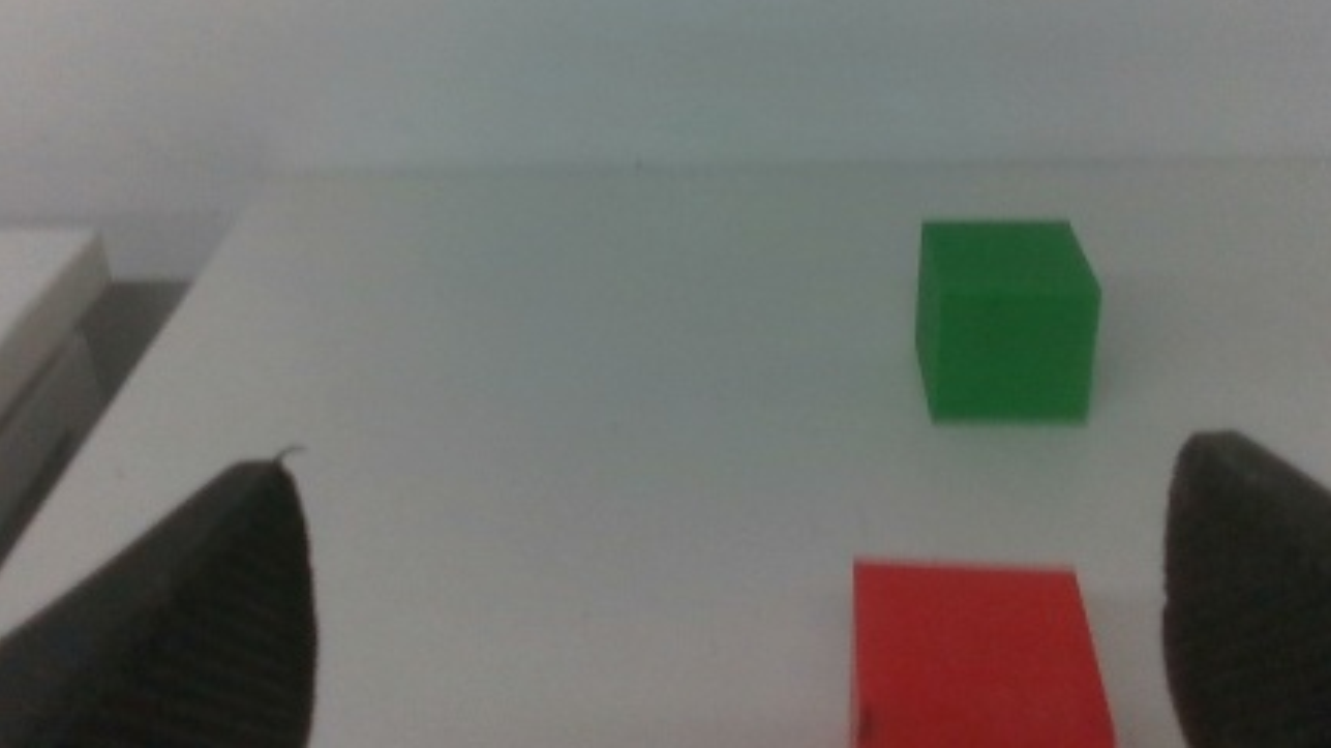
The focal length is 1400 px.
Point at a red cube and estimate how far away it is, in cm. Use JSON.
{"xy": [978, 665], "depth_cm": 29.2}
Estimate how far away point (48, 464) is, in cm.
54.6
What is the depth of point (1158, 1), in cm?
61.7
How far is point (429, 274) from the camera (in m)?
0.56
